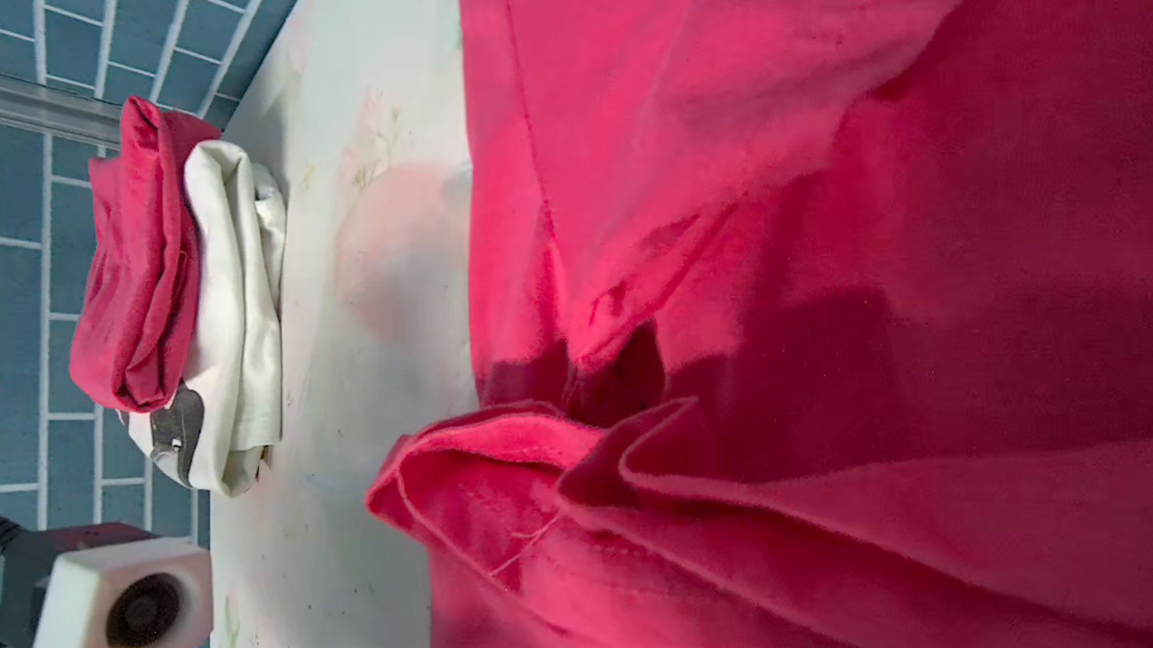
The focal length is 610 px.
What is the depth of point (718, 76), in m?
0.104
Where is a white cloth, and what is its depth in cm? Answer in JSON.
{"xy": [207, 437], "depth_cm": 42.1}
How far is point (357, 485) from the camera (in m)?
0.315
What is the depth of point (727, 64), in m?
0.104
